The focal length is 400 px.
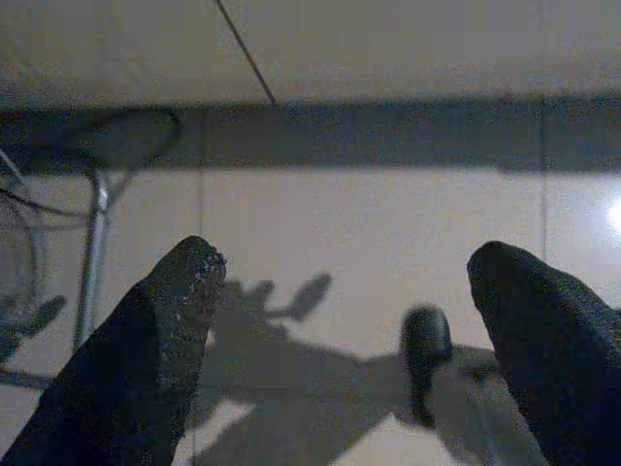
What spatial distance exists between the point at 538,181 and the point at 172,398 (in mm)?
654

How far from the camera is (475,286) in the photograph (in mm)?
99

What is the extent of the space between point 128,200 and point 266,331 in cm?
33.2

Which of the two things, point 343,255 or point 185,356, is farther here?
point 343,255

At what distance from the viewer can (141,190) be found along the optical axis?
68.6cm

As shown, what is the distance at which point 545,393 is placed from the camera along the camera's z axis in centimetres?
7.0

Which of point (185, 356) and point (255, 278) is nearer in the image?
point (185, 356)

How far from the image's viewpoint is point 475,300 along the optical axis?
0.099 metres

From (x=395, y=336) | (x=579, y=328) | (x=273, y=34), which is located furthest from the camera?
(x=395, y=336)

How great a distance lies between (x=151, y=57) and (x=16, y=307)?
0.534m

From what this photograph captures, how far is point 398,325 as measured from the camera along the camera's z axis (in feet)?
2.023

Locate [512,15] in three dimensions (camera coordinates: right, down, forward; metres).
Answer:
(0.190, -0.206, 0.373)

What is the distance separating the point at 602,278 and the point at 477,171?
240mm

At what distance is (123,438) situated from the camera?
0.059 m

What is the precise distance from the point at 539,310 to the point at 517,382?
0.015m

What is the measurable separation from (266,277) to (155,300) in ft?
1.917

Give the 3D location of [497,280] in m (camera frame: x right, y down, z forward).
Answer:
(0.042, 0.011, 0.090)

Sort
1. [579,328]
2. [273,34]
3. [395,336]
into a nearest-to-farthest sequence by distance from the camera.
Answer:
1. [579,328]
2. [273,34]
3. [395,336]

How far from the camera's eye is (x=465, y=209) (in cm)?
61.3

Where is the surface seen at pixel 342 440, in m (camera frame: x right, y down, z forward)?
(0.046, 0.329, 0.619)

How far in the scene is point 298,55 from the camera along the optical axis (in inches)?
17.97

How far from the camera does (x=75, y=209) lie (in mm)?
688

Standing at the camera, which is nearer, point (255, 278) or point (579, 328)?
point (579, 328)
